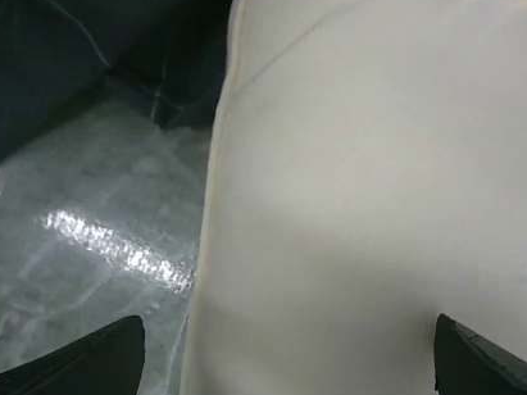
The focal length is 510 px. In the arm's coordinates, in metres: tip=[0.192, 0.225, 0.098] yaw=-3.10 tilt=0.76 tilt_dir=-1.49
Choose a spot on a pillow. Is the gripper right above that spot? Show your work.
Pillow: pixel (422, 181)
Going straight down, the gripper lands at: (291, 317)
Error right in the picture ≈ 0.042 m
Error up in the picture ≈ 0.044 m
Picture right, in the arm's axes = (cos(yaw), sin(yaw)) = (cos(-3.10), sin(-3.10)) = (-0.999, -0.042)
Picture up, in the arm's axes = (-sin(yaw), cos(yaw)) = (0.042, -0.999)
Move = error right × picture right + error up × picture up = 0.042 × (-0.999, -0.042) + 0.044 × (0.042, -0.999) = (-0.040, -0.046) m
Goal = tip + move = (0.192, 0.225) + (-0.040, -0.046) = (0.152, 0.179) m
Distance to move = √((-0.040)² + (-0.046)²) = 0.061 m
Lined up (within 0.02 m)? 0.061 ≥ 0.02, so no
